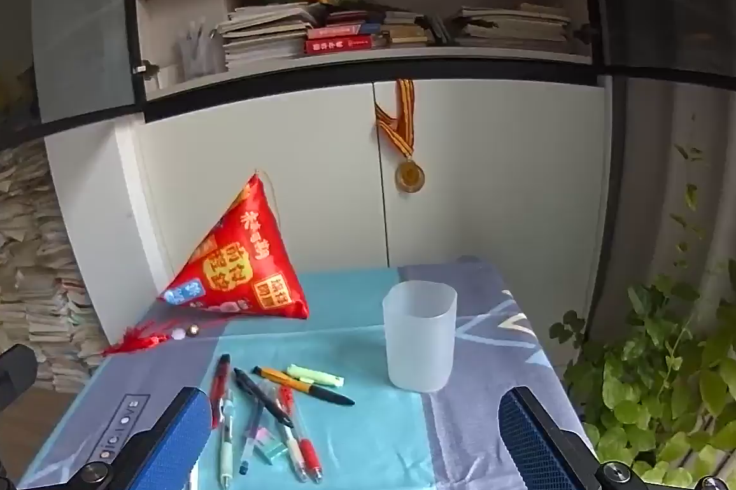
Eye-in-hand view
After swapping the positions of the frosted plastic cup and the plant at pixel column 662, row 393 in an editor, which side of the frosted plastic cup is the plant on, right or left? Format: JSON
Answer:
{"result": "left"}
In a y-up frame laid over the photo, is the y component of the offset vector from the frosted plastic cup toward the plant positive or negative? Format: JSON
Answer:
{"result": "negative"}
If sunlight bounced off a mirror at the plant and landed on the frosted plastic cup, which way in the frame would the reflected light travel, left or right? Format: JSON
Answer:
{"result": "left"}
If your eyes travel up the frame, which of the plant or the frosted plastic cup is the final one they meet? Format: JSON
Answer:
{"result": "the frosted plastic cup"}
